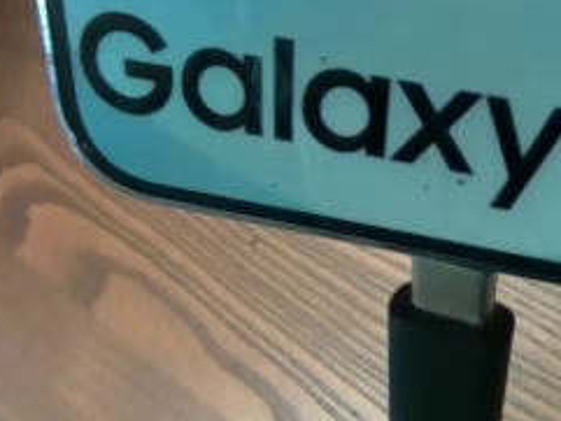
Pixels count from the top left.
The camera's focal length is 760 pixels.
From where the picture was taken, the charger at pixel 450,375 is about 8.0 centimeters away.
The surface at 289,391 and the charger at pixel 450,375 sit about 36.5 centimeters from each other.
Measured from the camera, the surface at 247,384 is 45.8 centimeters away.
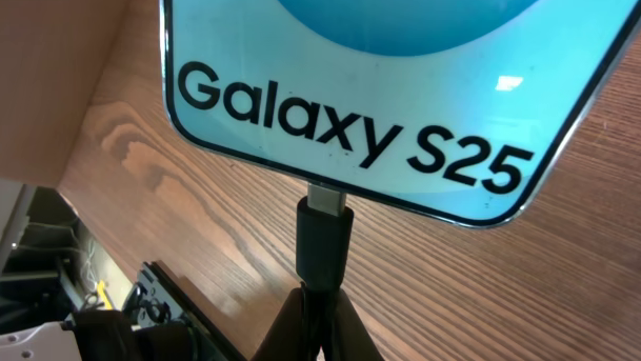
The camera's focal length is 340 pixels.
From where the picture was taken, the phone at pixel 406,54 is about 5.5 centimeters away.
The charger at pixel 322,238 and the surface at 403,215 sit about 25.5 centimeters from each other.
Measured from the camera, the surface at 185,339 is 39.8 centimeters away.
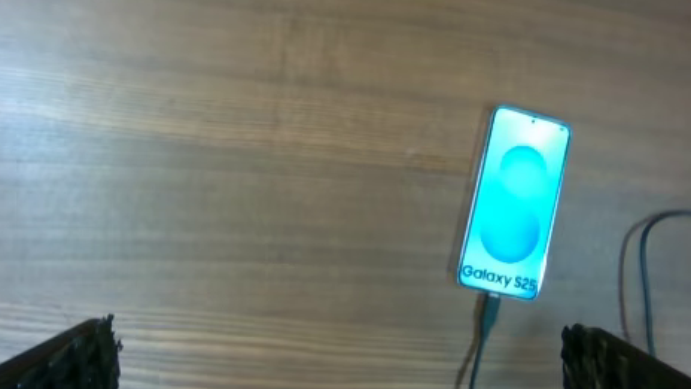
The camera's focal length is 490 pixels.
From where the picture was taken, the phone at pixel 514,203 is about 38.4 centimeters away.
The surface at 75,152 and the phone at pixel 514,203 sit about 32.9 centimeters from each other.
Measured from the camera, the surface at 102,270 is 33.9 centimeters away.
